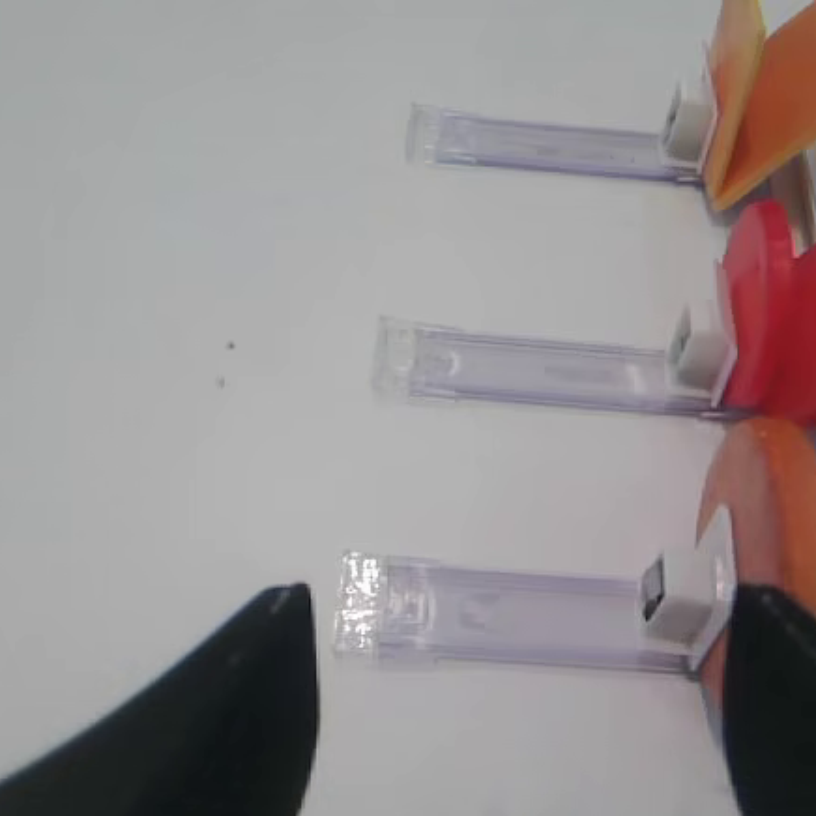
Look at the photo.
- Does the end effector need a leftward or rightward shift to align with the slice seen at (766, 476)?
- right
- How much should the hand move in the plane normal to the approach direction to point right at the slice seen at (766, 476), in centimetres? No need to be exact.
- right by 7cm and down by 4cm
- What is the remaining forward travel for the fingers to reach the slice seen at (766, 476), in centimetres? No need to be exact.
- 13cm
